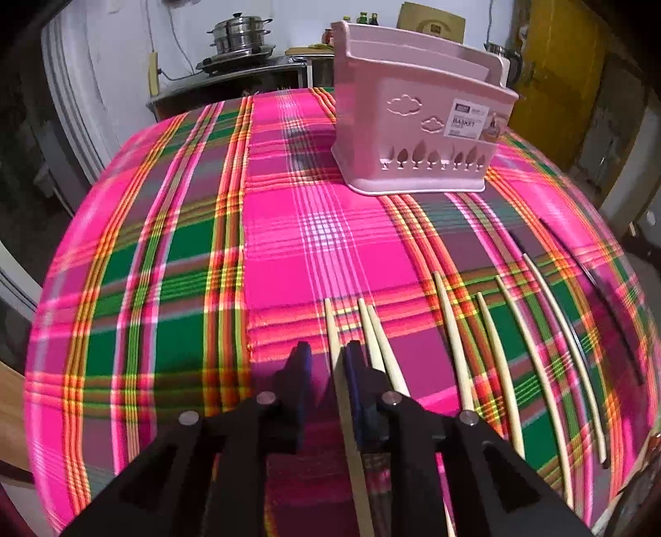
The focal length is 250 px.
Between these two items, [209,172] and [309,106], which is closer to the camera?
[209,172]

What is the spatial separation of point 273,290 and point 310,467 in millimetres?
100

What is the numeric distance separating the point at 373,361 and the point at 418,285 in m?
0.056

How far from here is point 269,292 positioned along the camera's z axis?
0.147 meters

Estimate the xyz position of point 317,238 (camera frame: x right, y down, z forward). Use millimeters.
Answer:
(-6, -30, 168)

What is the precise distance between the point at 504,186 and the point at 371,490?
299 mm

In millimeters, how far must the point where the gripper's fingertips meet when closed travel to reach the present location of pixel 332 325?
14

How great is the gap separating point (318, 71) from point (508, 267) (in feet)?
4.530

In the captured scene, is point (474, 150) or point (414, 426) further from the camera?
point (474, 150)

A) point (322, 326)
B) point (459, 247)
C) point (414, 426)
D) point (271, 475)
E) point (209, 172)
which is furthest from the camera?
point (209, 172)

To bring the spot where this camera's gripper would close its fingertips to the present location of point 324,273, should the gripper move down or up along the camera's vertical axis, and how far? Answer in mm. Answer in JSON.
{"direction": "up", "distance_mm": 41}

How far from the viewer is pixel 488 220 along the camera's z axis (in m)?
0.183

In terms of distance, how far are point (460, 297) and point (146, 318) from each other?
0.204 metres

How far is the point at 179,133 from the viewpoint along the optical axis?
0.302 metres

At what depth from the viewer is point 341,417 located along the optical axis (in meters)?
0.110

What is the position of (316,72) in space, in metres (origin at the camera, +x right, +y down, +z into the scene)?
(-0.054, -1.098, 0.983)

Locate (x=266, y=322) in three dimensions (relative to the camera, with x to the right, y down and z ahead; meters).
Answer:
(-0.033, 0.021, 0.136)

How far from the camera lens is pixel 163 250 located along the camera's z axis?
16.6 cm

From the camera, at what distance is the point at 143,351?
124mm

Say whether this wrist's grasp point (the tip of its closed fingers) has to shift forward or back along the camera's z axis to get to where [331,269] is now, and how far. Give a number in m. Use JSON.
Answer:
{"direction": "forward", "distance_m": 0.025}

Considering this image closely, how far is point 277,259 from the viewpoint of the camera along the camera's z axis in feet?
0.521

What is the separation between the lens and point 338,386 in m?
0.117

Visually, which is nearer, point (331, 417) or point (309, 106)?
point (331, 417)

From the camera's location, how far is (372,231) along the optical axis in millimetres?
172

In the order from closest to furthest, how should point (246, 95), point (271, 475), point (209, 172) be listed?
point (271, 475), point (209, 172), point (246, 95)

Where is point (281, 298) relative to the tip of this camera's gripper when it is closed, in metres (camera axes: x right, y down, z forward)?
(-0.026, -0.027, 0.014)

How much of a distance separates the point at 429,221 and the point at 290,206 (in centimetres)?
10.7
